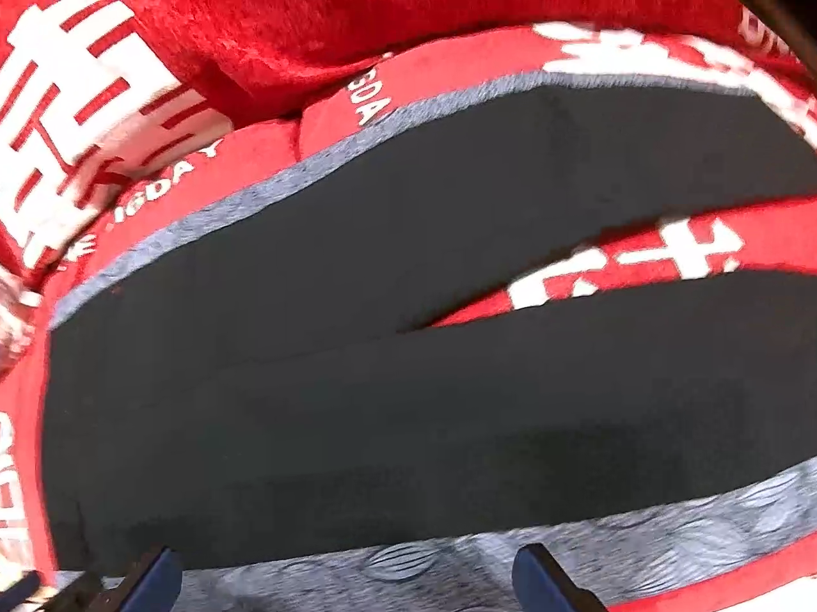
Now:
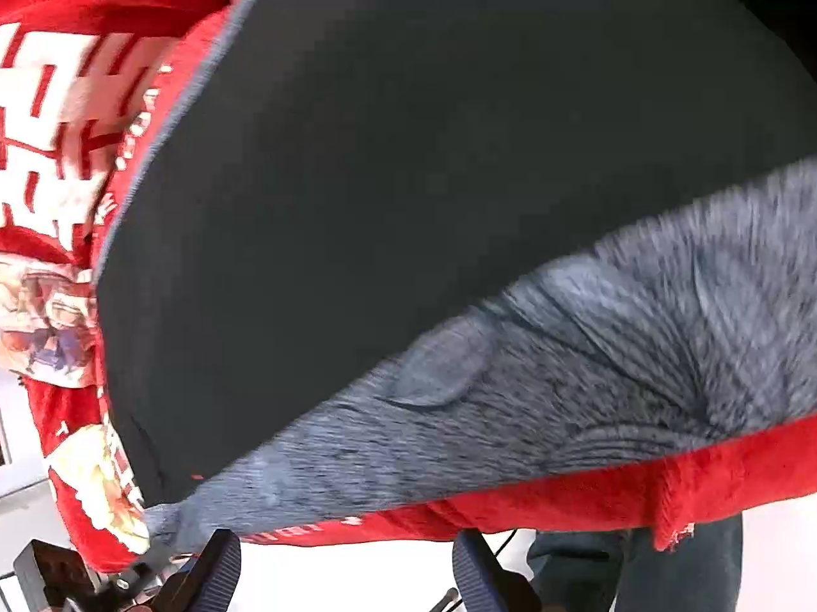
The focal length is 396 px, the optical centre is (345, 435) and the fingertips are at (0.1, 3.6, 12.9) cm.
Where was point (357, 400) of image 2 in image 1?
[334, 563]
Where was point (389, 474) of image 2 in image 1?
[343, 609]
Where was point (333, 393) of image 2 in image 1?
[315, 555]
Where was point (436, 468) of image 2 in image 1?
out of view
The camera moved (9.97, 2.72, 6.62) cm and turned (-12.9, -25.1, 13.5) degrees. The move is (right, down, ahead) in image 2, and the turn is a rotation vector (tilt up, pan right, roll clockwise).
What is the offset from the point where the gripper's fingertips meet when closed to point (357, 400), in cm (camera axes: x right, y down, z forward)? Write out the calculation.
Same point in image 1: (334, 563)
Lens distortion: small
Corrected for the turn = (334, 563) rotated by (12.9, 25.1, -13.5) degrees = (535, 455)
Parallax in x = 535 − 357 = 178 px
Pixels from centre = 535 − 345 = 190 px
Depth = (focal length × move right − pixels from centre × move ahead) ÷ parallax = (396 × 9.97 − 190 × 6.62) ÷ 178 = (3948.12 − 1257.8) ÷ 178 = 2690.32 ÷ 178 = 15.1 cm
Right of the camera = (x − centre x) × depth ÷ focal length = (357 − 345) × 15.1 ÷ 396 = 0.5 cm
Down from the camera = (y − centre y) × depth ÷ focal length = (400 − 435) × 15.1 ÷ 396 = -1.3 cm
From the fingertips = (right, down, depth) − fingertips = (0.5, -1.3, 15.1) − (0.1, 3.6, 12.9) = (0.4, -4.9, 2.2) cm
Between the fingers? no
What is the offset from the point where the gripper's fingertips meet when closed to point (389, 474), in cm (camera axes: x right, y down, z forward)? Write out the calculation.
Same point in image 1: (343, 609)
Lens distortion: small
Corrected for the turn = (343, 609) rotated by (12.9, 25.1, -13.5) degrees = (555, 498)
Parallax in x = 555 − 389 = 166 px
Pixels from centre = 555 − 345 = 210 px
Depth = (focal length × move right − pixels from centre × move ahead) ÷ parallax = (396 × 9.97 − 210 × 6.62) ÷ 166 = (3948.12 − 1390.2) ÷ 166 = 2557.92 ÷ 166 = 15.4 cm
Right of the camera = (x − centre x) × depth ÷ focal length = (389 − 345) × 15.4 ÷ 396 = 1.7 cm
Down from the camera = (y − centre y) × depth ÷ focal length = (474 − 435) × 15.4 ÷ 396 = 1.5 cm
From the fingertips = (right, down, depth) − fingertips = (1.7, 1.5, 15.4) − (0.1, 3.6, 12.9) = (1.6, -2.1, 2.5) cm
Between the fingers? no
